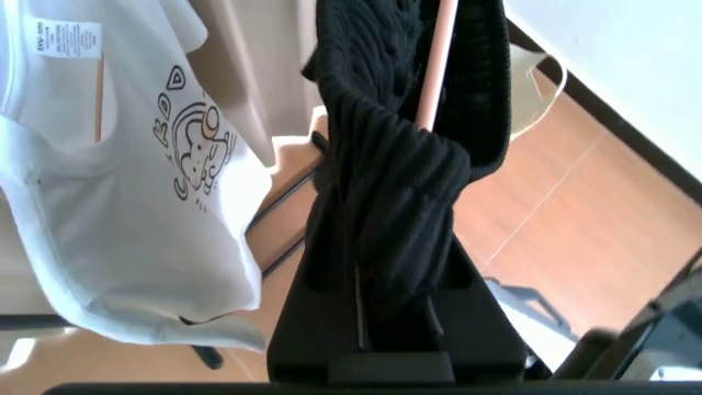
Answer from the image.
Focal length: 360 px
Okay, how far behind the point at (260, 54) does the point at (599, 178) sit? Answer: 569 mm
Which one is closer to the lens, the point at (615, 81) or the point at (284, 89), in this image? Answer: The point at (284, 89)
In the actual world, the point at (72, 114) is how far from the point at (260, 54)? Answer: 665 mm
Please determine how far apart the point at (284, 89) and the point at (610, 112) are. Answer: 1283 mm
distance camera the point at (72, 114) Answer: 249 mm
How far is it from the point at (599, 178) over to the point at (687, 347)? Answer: 1222 mm
